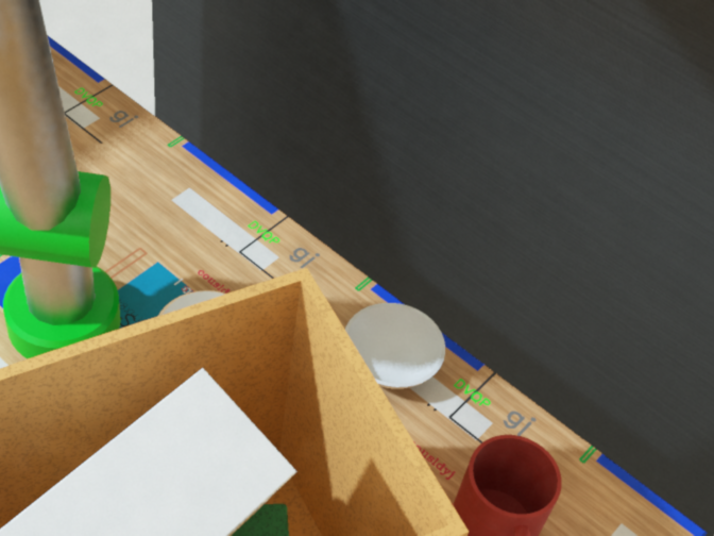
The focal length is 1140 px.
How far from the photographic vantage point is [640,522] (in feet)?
2.901

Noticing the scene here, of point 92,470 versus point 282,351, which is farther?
point 282,351

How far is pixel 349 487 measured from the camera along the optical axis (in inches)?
29.60

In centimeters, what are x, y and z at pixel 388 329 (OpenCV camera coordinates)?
(2.7, 5.2, 96.6)

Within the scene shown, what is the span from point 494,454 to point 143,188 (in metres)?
0.419

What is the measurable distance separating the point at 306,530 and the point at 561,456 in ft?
0.715

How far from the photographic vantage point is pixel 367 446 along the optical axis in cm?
69.7

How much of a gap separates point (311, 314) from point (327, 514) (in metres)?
0.176

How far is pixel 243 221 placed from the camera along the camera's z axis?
1.034 m

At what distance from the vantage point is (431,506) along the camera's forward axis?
0.632 meters

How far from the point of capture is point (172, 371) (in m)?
0.722

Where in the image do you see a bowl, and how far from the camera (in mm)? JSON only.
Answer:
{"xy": [397, 344], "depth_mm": 961}

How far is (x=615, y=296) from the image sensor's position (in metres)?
1.208

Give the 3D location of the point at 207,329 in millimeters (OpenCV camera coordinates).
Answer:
(-93, 38, 705)

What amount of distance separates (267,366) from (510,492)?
9.20 inches

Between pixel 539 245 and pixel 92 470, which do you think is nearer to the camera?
pixel 92 470

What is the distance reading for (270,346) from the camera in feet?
2.478

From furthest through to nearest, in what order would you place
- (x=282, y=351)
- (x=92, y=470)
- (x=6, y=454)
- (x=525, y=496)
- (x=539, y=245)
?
1. (x=539, y=245)
2. (x=525, y=496)
3. (x=282, y=351)
4. (x=6, y=454)
5. (x=92, y=470)
